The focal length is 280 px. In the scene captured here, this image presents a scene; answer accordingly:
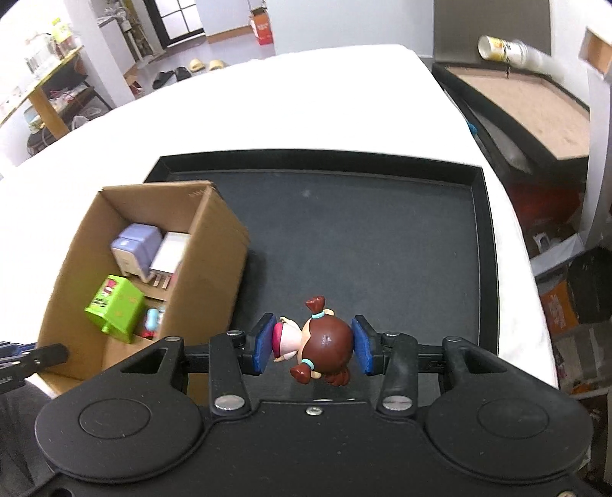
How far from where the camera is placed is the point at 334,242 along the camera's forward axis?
0.910 feet

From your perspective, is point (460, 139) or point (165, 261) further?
point (460, 139)

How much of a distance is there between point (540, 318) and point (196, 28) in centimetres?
362.3

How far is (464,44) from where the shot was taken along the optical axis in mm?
504

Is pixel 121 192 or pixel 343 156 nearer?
pixel 121 192

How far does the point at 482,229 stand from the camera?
0.250 metres

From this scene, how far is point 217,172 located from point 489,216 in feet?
1.059

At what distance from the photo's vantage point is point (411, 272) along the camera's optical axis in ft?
0.830

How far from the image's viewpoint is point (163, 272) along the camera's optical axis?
25.5 centimetres

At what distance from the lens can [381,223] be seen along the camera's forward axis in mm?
280

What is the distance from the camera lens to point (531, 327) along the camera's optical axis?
0.203m

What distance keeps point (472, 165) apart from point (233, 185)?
27.7cm

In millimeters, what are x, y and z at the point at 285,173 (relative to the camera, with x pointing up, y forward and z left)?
(94, 328, 35)

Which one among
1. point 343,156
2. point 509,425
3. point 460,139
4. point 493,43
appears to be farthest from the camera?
point 493,43

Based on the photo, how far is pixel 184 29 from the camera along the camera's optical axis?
7.293 feet

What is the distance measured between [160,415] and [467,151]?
0.400m

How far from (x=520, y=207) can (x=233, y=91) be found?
2.055 feet

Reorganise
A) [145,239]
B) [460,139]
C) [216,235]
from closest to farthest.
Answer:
[216,235], [145,239], [460,139]

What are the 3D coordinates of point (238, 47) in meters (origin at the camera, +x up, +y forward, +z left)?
(1.682, 1.822, 0.625)

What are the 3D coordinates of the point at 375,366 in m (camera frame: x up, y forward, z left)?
(-0.040, 0.093, -0.021)

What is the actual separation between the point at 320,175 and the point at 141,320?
0.252 m

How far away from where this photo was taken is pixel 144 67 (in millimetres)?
2158

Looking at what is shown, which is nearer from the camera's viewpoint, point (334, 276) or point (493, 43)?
point (334, 276)
